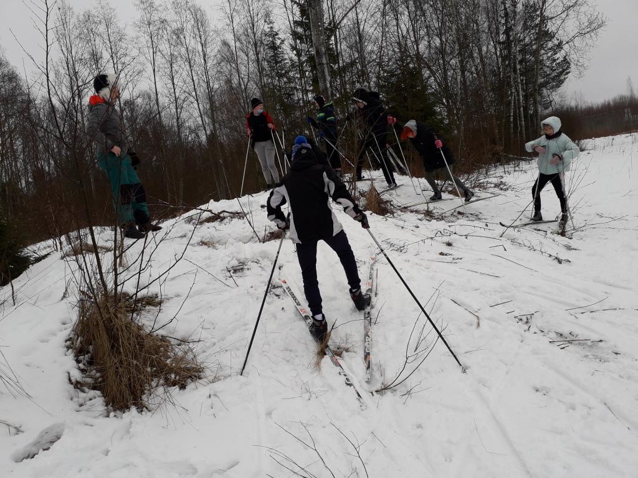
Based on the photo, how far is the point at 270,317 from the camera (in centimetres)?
368

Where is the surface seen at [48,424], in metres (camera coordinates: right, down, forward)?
(-1.91, 1.31, 2.27)

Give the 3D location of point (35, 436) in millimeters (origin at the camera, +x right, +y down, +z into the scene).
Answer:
(-1912, 1333, 2170)

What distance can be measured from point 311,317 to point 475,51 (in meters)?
21.2

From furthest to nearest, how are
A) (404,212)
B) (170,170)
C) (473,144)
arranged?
(170,170)
(473,144)
(404,212)

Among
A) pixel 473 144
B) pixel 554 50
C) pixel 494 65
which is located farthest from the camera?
pixel 494 65

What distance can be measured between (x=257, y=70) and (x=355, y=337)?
66.3 feet

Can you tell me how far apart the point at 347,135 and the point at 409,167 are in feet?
10.9

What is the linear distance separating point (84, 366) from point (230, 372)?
4.03 feet

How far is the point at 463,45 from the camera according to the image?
13875 mm

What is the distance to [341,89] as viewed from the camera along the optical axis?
1205 cm

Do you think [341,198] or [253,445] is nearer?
[253,445]

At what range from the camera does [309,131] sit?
11.8 metres

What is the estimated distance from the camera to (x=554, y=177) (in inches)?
236

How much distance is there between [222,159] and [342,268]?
16.9 meters

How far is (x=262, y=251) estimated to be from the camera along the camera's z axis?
4926 mm

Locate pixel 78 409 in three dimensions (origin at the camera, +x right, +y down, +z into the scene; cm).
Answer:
(-185, 132, 248)

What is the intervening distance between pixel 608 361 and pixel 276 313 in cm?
306

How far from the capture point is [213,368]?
2.98 meters

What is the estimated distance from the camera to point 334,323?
3400 mm

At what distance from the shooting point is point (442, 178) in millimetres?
10383

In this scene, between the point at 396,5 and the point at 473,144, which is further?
the point at 396,5

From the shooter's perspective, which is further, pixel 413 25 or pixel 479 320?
pixel 413 25
